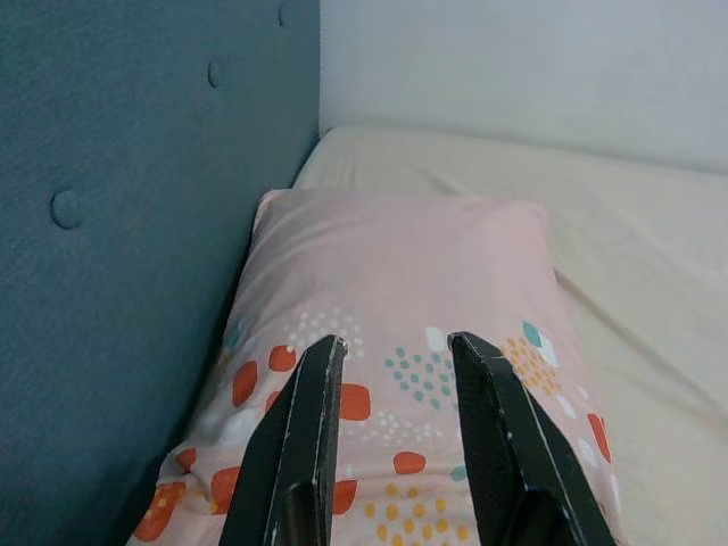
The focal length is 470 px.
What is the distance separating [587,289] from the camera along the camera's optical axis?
0.626 m

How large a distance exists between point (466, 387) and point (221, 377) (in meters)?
0.315

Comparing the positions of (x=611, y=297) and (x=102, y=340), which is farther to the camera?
(x=611, y=297)

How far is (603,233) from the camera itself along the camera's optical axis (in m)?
0.724

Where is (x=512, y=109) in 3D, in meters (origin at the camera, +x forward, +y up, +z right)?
(0.861, 0.302, 0.268)

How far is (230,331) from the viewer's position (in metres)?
0.438

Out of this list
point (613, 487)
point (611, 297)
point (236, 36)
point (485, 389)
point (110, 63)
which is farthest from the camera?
point (611, 297)

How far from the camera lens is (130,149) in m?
0.309

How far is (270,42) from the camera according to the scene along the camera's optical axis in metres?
0.540

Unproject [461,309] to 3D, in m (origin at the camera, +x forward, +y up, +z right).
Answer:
(0.403, -0.030, 0.081)

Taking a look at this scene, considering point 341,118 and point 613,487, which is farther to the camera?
point 341,118

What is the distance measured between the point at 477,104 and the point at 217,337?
629mm

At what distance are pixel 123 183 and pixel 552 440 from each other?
311mm

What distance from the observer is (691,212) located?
78.9cm

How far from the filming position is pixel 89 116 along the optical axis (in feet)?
0.875

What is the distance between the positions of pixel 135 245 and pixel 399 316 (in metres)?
0.205

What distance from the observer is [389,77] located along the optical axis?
84.9 cm

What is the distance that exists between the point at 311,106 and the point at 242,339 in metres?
0.539

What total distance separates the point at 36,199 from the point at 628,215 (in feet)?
2.614

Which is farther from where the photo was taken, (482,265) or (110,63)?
(482,265)

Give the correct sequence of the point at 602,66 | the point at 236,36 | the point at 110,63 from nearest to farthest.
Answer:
the point at 110,63
the point at 236,36
the point at 602,66

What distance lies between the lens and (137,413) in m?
0.372

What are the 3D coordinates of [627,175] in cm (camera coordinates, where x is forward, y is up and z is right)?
(84.5, 17.8, 46.9)
